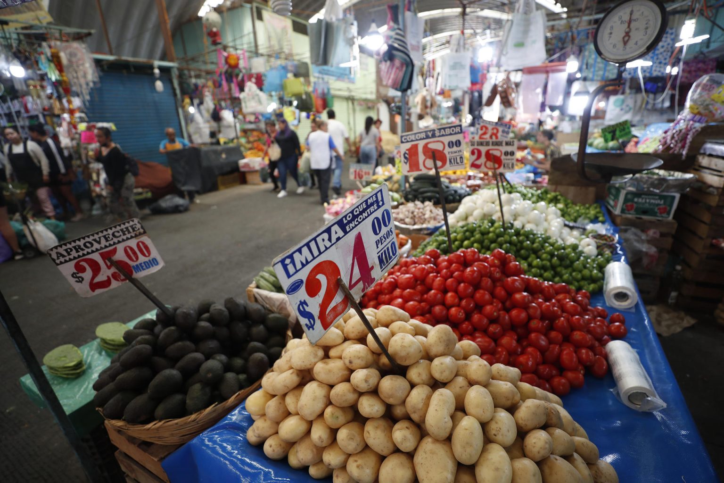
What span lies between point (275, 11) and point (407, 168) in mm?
3828

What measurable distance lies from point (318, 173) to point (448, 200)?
14.7ft

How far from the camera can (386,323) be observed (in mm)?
1431

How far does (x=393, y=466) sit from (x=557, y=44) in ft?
45.5

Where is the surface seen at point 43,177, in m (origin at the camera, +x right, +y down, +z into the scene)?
(-6.48, -1.31, 7.11)

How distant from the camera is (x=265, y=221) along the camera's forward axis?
7473 millimetres

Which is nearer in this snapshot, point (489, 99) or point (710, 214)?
point (710, 214)

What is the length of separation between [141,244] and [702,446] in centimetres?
263

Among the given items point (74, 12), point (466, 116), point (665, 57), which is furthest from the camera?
point (466, 116)

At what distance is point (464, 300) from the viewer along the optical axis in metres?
1.79

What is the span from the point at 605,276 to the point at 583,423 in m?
1.44

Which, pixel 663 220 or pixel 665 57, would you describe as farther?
pixel 665 57

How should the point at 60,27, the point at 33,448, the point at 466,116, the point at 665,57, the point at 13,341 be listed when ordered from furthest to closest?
the point at 466,116 > the point at 665,57 > the point at 60,27 > the point at 33,448 > the point at 13,341

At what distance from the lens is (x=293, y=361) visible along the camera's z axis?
1.29 m

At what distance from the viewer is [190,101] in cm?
1218

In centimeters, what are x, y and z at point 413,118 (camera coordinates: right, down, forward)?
(184, -443, 1256)

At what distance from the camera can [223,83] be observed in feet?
36.0

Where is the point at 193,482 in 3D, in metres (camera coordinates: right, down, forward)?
(-0.73, 1.04, 1.50)

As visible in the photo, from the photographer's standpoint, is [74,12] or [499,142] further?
[74,12]

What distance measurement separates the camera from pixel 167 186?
909 centimetres

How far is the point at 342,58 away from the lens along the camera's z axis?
6.03 metres

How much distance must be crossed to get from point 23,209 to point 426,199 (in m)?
7.35

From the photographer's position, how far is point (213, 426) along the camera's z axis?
1.52 metres
